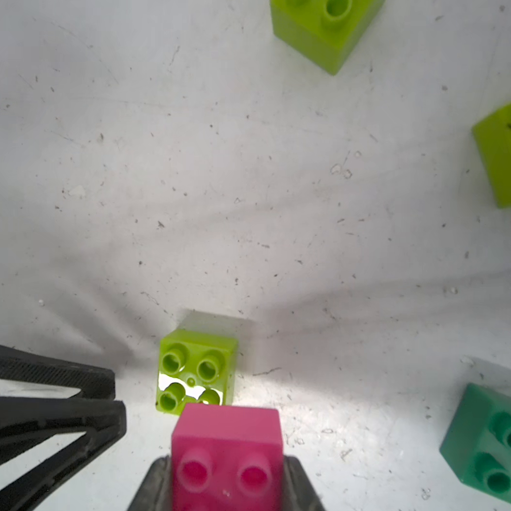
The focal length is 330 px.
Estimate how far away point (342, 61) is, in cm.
12.9
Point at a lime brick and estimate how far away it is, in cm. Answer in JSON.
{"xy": [197, 365], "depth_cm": 13.4}
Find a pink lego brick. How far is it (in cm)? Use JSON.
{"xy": [226, 440], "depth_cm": 8.9}
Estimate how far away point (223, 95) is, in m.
0.144
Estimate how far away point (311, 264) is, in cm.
14.2
